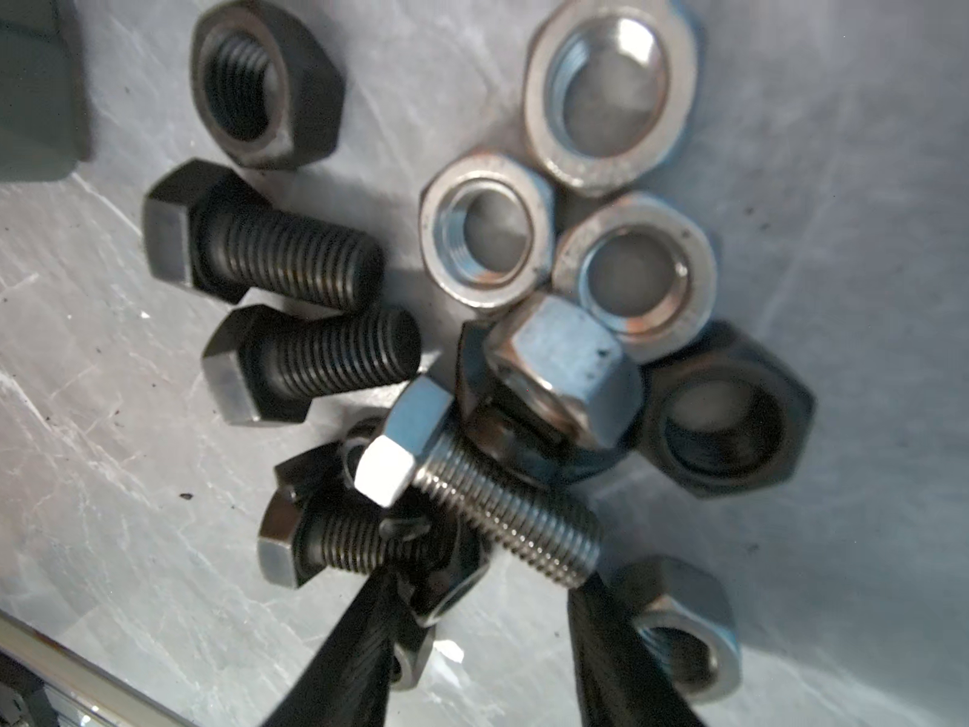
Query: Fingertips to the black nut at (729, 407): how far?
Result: About 0.065m
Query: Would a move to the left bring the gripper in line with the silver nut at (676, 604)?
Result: No
